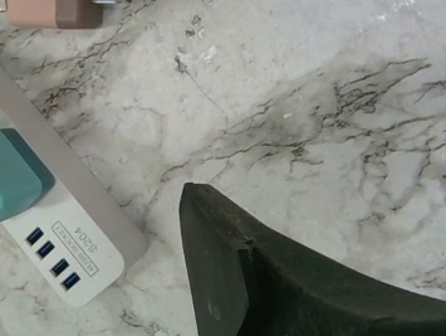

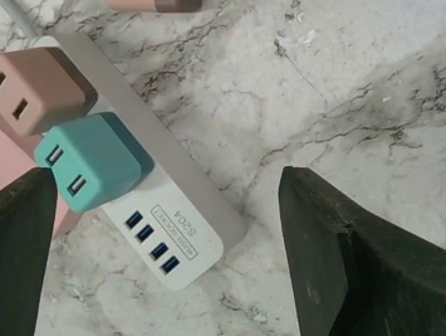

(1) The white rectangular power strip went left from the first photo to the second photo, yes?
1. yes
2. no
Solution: 2
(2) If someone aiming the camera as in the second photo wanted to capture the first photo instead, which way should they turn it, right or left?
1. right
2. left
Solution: 1
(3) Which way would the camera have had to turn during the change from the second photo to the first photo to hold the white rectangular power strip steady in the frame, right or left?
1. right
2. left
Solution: 2
